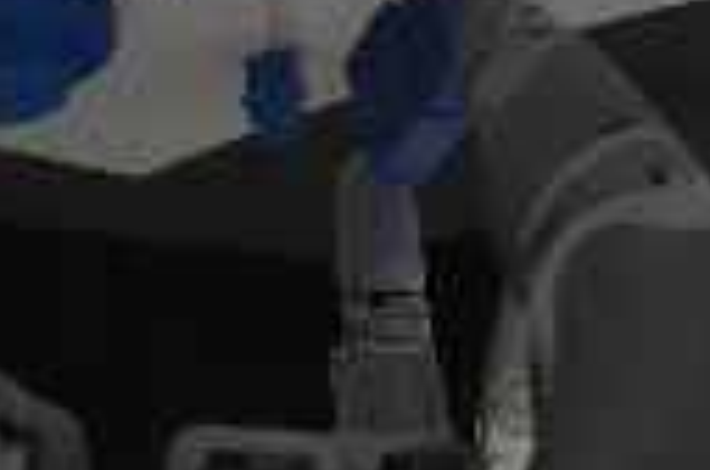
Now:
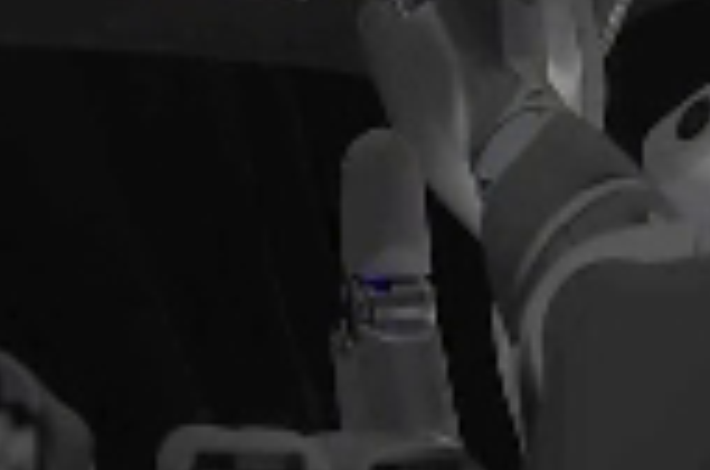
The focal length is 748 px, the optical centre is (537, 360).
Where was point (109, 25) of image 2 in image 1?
out of view
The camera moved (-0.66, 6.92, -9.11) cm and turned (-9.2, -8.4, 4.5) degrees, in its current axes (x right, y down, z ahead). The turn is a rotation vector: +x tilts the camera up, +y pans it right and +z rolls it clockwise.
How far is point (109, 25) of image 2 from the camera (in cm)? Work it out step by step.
Same point in image 1: out of view, so can't triangulate
Depth ≈ 35.6 cm
